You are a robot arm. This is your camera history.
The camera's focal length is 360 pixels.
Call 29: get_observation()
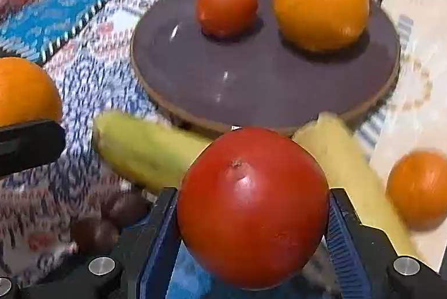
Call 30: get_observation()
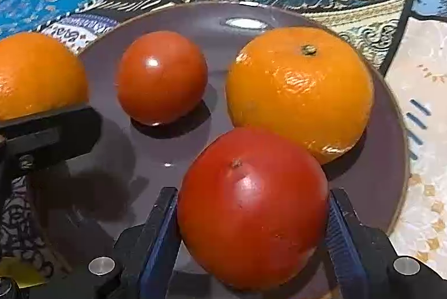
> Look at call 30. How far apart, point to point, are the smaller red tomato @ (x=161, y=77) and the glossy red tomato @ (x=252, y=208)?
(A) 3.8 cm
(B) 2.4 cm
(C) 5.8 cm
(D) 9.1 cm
(D)
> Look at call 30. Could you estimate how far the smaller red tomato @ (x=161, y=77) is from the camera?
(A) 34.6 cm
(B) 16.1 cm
(B)
